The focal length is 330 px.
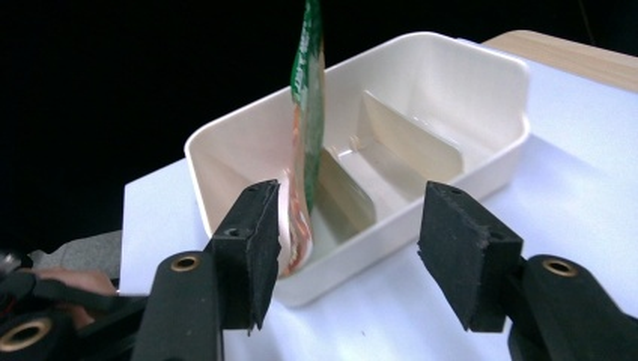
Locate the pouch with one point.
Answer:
(304,113)

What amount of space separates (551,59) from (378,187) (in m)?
0.324

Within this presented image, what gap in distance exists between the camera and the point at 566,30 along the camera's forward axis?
1164 mm

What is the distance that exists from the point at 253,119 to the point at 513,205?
21.8 centimetres

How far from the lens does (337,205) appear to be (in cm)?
29.1

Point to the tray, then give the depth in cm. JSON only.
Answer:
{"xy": [467, 83], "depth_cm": 27.5}

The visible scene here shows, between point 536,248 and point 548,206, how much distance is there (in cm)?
4.1

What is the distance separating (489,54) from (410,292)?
0.182 m

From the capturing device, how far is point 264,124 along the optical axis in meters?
0.286

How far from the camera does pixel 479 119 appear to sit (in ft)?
0.926

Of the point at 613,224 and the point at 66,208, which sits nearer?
the point at 613,224

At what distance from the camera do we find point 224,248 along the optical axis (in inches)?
2.76

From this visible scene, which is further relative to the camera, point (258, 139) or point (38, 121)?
point (38, 121)

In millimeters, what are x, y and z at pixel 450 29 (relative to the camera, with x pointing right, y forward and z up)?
(450, 1107, 514)

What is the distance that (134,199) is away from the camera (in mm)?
375

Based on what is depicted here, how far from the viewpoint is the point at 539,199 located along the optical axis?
0.803 ft

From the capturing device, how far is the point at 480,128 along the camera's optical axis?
0.931 feet

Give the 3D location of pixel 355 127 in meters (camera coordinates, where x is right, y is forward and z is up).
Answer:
(0.038, 0.334, 0.054)

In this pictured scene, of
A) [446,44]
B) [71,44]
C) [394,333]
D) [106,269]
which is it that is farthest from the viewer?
[106,269]
